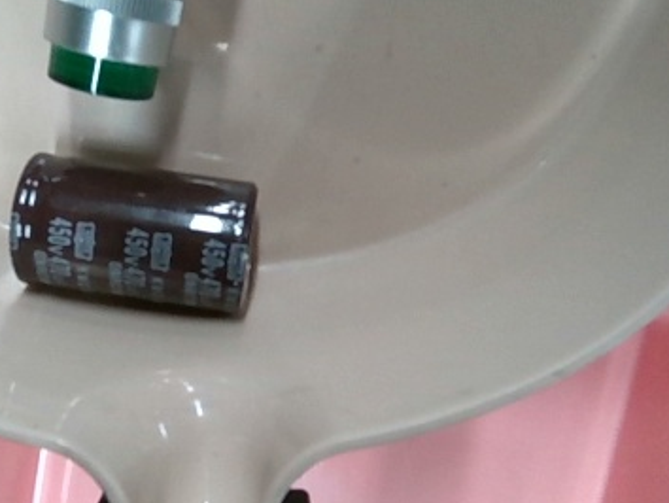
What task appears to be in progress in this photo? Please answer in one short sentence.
Small cylindrical items appear to be being picked from or placed into a cream-coloured container.

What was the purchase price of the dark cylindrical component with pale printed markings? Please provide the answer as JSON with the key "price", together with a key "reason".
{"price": null, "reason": "The purchase price cannot be determined from the photo."}

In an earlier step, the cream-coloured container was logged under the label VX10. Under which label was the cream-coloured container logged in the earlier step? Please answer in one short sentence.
The cream-coloured container was logged under the label VX10.

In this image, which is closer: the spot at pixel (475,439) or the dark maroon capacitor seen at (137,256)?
the dark maroon capacitor seen at (137,256)

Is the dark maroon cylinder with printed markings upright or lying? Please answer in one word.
Lying

